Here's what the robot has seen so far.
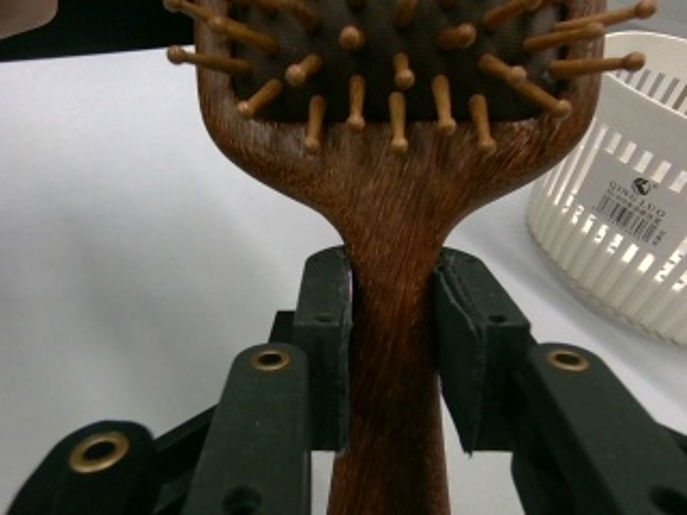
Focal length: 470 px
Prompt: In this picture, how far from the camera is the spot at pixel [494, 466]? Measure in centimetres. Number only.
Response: 17.2

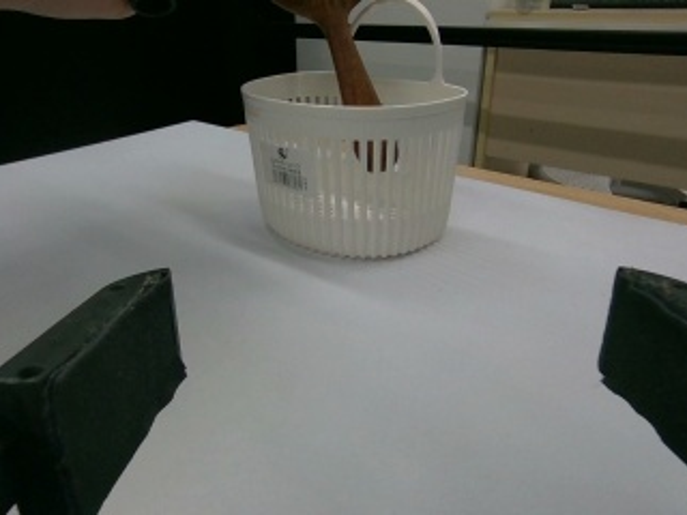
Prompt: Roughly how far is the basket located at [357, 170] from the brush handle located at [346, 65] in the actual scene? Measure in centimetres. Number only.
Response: 8.9

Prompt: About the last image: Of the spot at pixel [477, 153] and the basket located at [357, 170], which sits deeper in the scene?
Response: spot at pixel [477, 153]

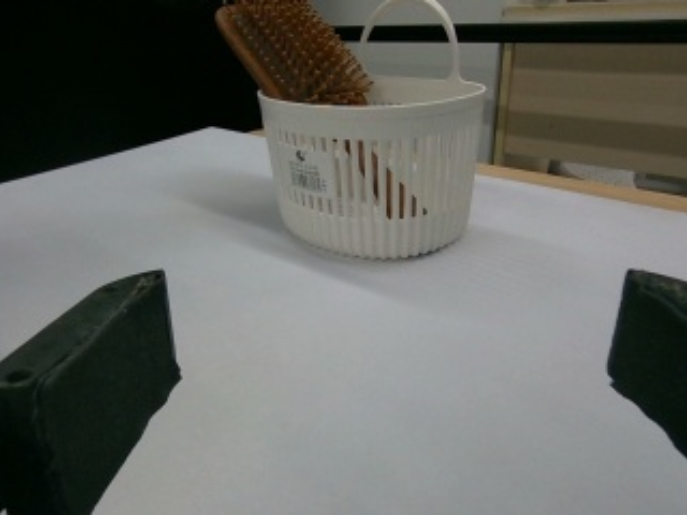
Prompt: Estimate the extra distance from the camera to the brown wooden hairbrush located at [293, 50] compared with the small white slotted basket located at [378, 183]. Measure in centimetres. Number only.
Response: 4.3

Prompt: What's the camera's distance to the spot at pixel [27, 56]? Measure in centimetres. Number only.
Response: 77.3

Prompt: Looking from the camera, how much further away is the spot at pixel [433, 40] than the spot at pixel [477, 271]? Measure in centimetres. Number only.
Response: 86.1

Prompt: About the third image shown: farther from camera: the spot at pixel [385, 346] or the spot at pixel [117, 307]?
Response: spot at pixel [385, 346]

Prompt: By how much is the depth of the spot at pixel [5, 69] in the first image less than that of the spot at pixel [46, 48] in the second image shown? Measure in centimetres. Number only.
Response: 50.6

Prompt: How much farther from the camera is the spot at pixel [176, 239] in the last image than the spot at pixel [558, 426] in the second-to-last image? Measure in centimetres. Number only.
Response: 16.9

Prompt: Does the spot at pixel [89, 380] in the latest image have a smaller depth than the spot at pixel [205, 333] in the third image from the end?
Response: yes

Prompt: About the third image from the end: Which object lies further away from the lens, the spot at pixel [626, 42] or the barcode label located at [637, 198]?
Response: spot at pixel [626, 42]

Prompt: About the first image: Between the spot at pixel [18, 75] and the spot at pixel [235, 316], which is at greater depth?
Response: spot at pixel [18, 75]

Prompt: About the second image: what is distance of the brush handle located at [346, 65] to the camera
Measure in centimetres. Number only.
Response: 32.2

